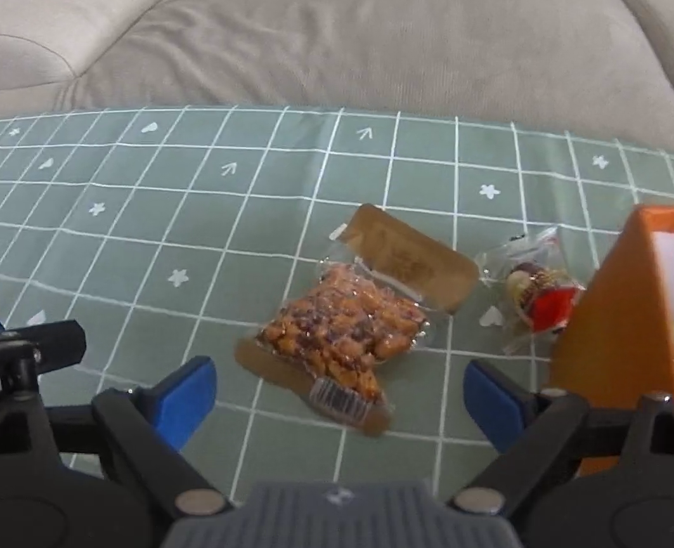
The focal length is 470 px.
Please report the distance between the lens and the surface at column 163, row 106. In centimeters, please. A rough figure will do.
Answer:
The camera is 40 centimeters from the surface at column 163, row 106.
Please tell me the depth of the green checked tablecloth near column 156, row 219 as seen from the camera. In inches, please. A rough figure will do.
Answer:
Maybe 13 inches.
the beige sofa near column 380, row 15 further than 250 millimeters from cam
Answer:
Yes
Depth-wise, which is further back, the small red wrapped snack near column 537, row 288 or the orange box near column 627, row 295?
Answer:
My answer is the small red wrapped snack.
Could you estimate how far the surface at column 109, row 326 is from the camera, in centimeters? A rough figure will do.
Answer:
Around 27 centimeters.
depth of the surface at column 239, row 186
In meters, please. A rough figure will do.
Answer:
I'd estimate 0.33 meters.
